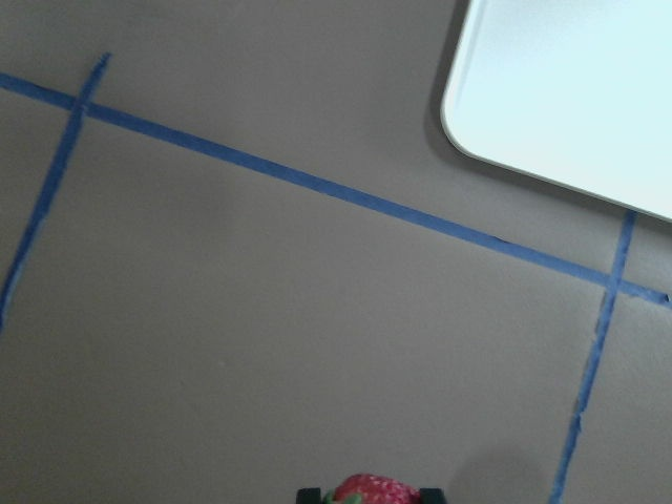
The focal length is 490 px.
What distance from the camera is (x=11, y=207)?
0.999ft

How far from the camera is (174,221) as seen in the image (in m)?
0.32

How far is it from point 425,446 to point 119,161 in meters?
0.28

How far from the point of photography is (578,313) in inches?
14.43

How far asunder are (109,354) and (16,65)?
0.634 feet

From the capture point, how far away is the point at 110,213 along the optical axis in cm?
31.4

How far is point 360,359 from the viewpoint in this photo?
0.34 meters

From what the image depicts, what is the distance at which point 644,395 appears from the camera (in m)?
0.37

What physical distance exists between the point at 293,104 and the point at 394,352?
0.610ft

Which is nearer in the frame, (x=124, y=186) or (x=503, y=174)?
(x=124, y=186)

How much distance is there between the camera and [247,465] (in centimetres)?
32.3

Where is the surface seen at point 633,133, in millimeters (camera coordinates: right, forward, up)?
(233, 381, 95)

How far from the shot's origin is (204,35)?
32.9 centimetres

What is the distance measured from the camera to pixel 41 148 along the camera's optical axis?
12.16 inches

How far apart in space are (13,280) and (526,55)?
38.9cm

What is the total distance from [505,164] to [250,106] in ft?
0.60

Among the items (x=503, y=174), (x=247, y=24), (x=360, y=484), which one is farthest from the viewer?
(x=503, y=174)

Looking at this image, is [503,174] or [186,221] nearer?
[186,221]

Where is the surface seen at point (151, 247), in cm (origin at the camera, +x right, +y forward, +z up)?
(-12.0, 31.8, 0.5)

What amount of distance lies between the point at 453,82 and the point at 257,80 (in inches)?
5.44

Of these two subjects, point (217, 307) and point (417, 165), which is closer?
point (217, 307)

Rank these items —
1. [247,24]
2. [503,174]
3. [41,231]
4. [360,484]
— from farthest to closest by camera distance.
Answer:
[503,174]
[247,24]
[41,231]
[360,484]

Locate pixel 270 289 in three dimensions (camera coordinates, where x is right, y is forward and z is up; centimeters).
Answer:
(-4.5, 33.0, -2.3)
